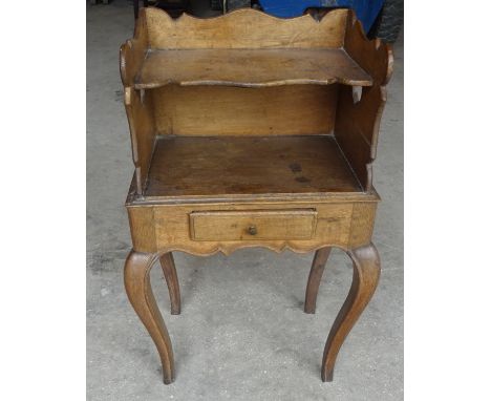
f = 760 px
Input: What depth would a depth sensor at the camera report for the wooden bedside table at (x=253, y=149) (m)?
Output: Estimated at 1.76 m.
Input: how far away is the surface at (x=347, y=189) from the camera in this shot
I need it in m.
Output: It's roughly 1.57 m from the lens.
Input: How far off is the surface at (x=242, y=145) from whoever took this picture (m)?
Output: 1.77 m or so.
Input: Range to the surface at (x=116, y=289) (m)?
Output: Approximately 2.13 m.
